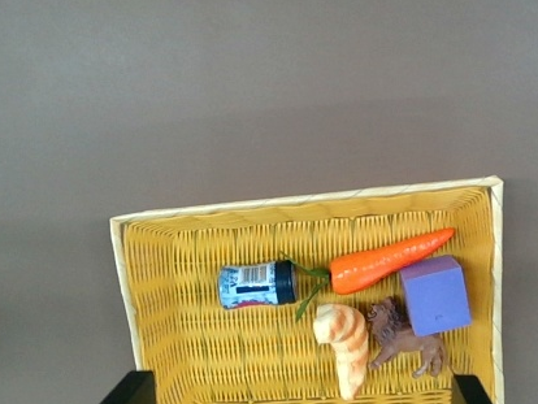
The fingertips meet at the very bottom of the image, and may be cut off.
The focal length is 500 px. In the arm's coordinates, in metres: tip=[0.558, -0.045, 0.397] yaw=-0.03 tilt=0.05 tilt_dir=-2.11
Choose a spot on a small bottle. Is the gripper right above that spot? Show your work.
Small bottle: at (268, 283)
Going straight down, the gripper lands at: (337, 206)
Error right in the image ~ -0.073 m
Error up in the image ~ -0.081 m
Image right, in the arm's axes = (cos(yaw), sin(yaw)) = (cos(-0.03), sin(-0.03)) = (1.000, -0.030)
Image up, in the arm's axes = (-sin(yaw), cos(yaw)) = (0.030, 1.000)
Move = error right * image right + error up * image up = -0.073 * (1.000, -0.030) + (-0.081) * (0.030, 1.000) = (-0.075, -0.079) m
New position = tip + move = (0.558, -0.045) + (-0.075, -0.079) = (0.483, -0.124) m
Length of the move = sqrt((-0.075)**2 + (-0.079)**2) = 0.109 m
Lined up (within 0.02 m)? 0.109 >= 0.02, so no
